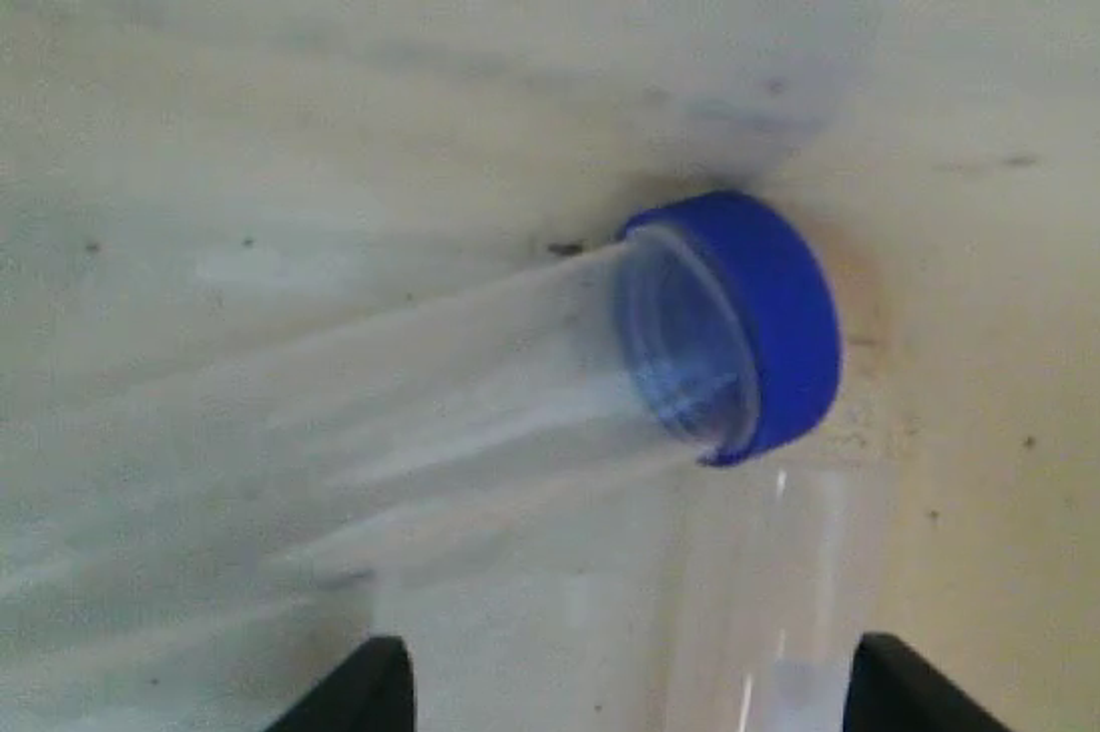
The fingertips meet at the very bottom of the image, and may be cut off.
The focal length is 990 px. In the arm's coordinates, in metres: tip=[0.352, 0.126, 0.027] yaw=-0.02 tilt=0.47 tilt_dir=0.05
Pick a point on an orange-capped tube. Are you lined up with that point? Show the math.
Orange-capped tube: at (773, 680)
Where the gripper would land: (542, 599)
Error right in the image: about 0.040 m
Error up in the image: about -0.023 m
Image right, in the arm's axes = (cos(yaw), sin(yaw)) = (cos(-0.02), sin(-0.02)) = (1.000, -0.020)
Image up, in the arm's axes = (-sin(yaw), cos(yaw)) = (0.020, 1.000)
Move = error right * image right + error up * image up = 0.040 * (1.000, -0.020) + (-0.023) * (0.020, 1.000) = (0.040, -0.024) m
New position = tip + move = (0.352, 0.126) + (0.040, -0.024) = (0.392, 0.102) m
Length of the move = sqrt(0.040^2 + (-0.024)^2) = 0.047 m
Lined up (within 0.02 m)? 0.047 >= 0.02, so no
